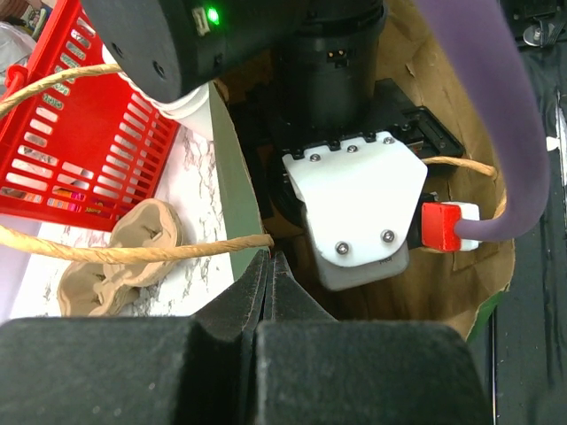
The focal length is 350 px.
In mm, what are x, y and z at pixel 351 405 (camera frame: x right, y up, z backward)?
(6, -16, -29)

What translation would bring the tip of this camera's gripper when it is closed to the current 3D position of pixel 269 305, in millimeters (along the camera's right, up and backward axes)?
(2, -4, 60)

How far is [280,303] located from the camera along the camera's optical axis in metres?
0.09

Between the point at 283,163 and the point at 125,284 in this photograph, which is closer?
the point at 283,163

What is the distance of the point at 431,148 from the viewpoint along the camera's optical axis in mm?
202

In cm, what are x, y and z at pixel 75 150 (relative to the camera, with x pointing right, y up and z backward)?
(-25.2, 8.0, -41.3)

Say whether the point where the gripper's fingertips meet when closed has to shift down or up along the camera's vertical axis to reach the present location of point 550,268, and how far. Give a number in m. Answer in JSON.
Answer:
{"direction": "down", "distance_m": 0.030}

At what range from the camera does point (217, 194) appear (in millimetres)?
506

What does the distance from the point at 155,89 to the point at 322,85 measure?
0.08m

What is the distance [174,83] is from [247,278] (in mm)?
67

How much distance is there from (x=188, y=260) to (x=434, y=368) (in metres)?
0.49

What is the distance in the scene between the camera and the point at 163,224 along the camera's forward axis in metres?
0.45

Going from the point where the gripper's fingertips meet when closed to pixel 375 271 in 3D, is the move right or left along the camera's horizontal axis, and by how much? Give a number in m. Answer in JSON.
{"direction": "right", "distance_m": 0.046}

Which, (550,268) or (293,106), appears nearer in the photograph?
(293,106)

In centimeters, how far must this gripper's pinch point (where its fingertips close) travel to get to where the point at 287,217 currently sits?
5.6

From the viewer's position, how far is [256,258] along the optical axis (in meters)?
0.13

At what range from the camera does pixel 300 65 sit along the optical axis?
0.17m

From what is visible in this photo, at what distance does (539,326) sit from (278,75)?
32.2 cm

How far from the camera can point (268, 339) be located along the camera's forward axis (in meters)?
0.03

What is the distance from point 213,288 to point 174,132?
0.27 m

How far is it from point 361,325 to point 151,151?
0.54 metres

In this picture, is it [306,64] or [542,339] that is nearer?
[306,64]

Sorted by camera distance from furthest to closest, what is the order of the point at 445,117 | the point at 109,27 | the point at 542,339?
the point at 542,339
the point at 445,117
the point at 109,27

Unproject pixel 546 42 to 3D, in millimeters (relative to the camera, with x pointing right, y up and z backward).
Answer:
(285, 190, -376)

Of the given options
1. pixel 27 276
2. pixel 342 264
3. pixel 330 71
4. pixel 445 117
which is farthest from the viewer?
pixel 27 276

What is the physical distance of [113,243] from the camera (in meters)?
0.48

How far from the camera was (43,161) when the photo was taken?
1.266 feet
